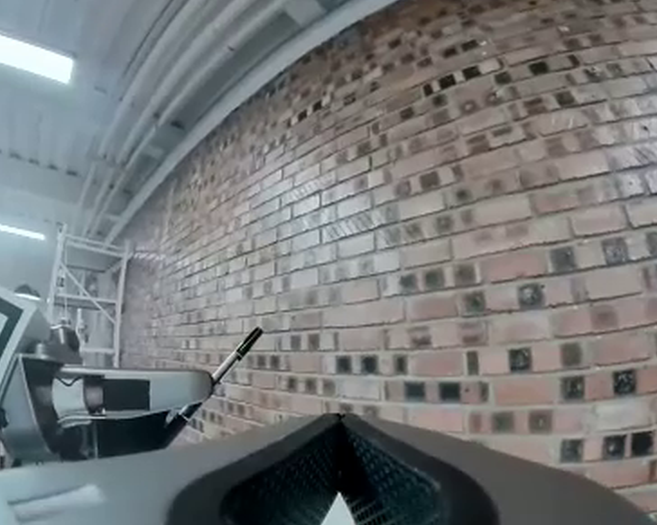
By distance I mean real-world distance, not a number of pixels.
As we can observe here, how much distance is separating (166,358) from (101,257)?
72.29 inches

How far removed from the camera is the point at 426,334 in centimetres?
54.9

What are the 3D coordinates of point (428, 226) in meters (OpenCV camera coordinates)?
(0.229, -0.086, 0.603)

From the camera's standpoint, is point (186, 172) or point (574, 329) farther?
point (186, 172)

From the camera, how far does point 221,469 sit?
0.056 meters

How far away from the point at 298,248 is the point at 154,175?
2.265 meters

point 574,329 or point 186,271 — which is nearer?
point 574,329

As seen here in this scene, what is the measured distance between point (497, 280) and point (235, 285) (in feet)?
2.912

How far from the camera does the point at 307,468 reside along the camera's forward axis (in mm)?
74

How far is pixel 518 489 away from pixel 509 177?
62.6 centimetres

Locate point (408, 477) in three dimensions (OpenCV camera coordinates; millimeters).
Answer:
(22, 58, 59)

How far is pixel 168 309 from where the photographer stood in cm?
142.8

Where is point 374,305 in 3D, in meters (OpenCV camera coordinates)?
(0.111, 0.104, 0.645)

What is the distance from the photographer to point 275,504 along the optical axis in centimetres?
6.0

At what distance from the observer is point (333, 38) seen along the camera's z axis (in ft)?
3.458

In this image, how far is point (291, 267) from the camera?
85.2 centimetres

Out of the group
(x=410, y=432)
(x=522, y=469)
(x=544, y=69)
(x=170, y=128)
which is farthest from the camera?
(x=170, y=128)

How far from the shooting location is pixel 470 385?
468mm

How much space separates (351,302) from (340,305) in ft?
0.117

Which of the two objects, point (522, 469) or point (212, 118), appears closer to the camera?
point (522, 469)

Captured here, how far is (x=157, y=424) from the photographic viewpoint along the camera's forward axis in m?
0.156

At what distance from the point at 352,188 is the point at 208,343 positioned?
0.861 m

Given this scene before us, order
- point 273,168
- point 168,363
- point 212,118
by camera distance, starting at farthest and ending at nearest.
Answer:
point 212,118 > point 168,363 > point 273,168
